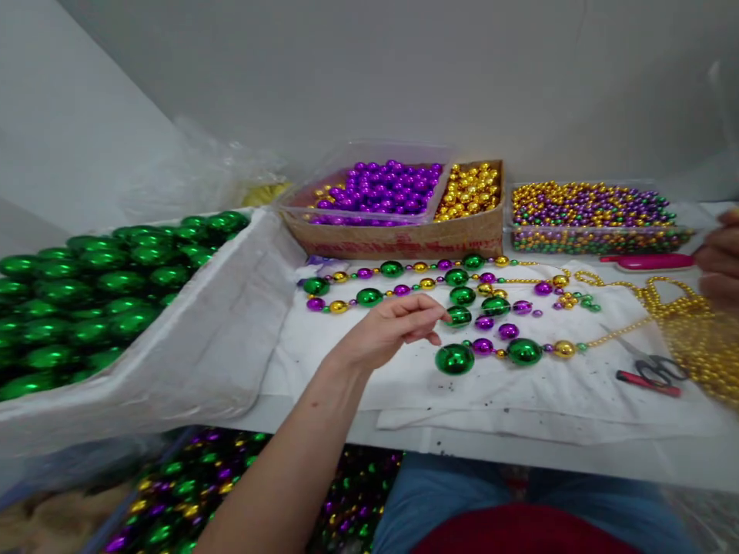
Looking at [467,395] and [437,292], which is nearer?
[467,395]

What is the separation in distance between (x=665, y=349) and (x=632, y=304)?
4.75 inches

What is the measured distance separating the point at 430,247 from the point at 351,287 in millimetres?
242

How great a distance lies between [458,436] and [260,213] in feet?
2.32

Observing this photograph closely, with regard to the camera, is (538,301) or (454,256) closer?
(538,301)

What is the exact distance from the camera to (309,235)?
0.69m

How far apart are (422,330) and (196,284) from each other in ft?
1.23

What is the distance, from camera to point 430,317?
0.24 m

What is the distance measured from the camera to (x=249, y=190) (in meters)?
0.85

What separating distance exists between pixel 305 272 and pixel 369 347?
1.584ft

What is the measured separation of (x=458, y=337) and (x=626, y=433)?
0.29m

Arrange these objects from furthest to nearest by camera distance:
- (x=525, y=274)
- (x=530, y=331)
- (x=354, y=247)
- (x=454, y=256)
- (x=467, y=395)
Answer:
(x=354, y=247) → (x=454, y=256) → (x=525, y=274) → (x=530, y=331) → (x=467, y=395)

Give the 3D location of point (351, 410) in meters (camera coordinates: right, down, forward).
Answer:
(-0.016, 0.176, 0.262)

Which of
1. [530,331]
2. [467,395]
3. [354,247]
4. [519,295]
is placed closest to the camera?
[467,395]

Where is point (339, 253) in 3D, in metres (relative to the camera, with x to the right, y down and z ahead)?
(-0.076, -0.087, 0.731)

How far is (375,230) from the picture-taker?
56.4cm

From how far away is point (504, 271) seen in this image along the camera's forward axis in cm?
54.4

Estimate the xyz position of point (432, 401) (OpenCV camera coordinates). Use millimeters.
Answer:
(95, 257, 372)

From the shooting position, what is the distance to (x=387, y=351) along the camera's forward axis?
26.0 centimetres

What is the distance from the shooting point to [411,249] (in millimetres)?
613

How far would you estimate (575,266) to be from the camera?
486 millimetres

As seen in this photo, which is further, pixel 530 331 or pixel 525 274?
pixel 525 274

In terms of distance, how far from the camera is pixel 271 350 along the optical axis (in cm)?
55.7
